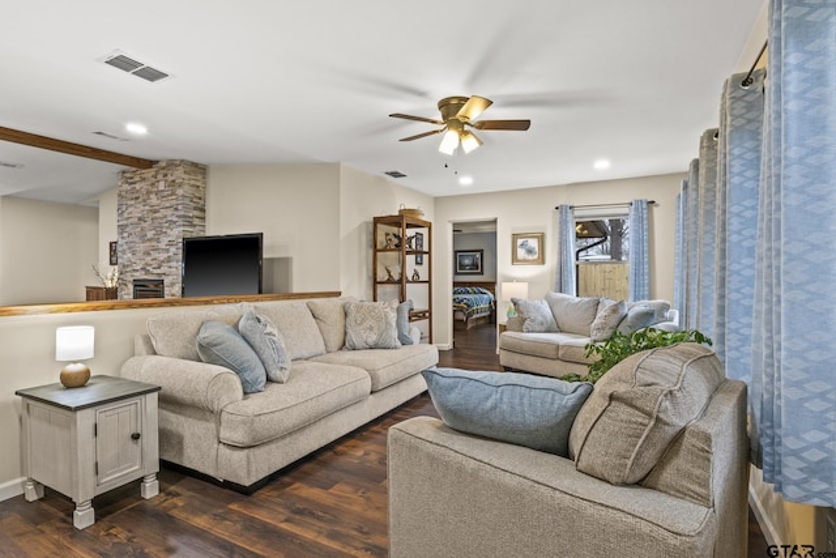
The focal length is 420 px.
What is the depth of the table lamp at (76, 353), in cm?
226.8
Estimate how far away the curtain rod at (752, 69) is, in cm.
193.5
